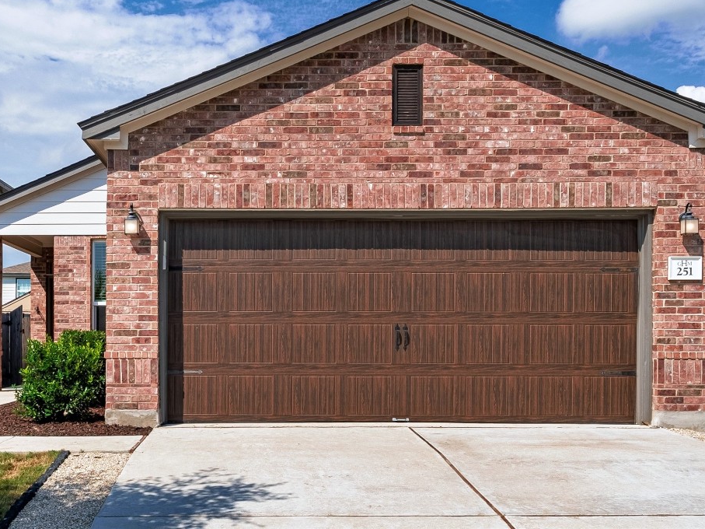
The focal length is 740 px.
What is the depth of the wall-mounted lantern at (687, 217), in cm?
892.2
